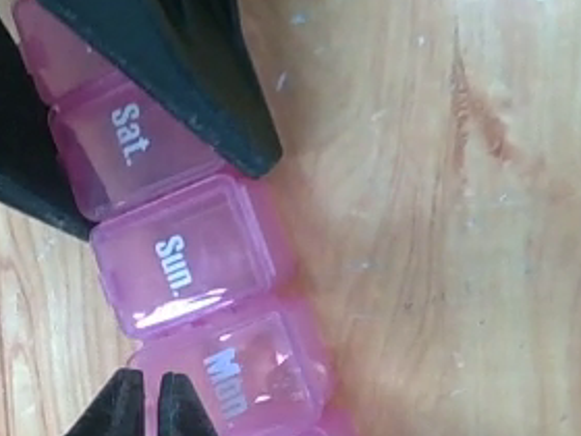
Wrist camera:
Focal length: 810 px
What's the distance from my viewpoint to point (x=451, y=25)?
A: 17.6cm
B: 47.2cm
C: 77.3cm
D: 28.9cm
A
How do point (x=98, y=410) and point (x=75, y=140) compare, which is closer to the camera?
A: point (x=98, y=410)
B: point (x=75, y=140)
A
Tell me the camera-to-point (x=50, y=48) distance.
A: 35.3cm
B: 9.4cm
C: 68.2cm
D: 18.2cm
D
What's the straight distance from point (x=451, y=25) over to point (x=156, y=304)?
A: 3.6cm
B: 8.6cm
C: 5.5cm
B
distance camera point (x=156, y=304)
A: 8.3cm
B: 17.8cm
B
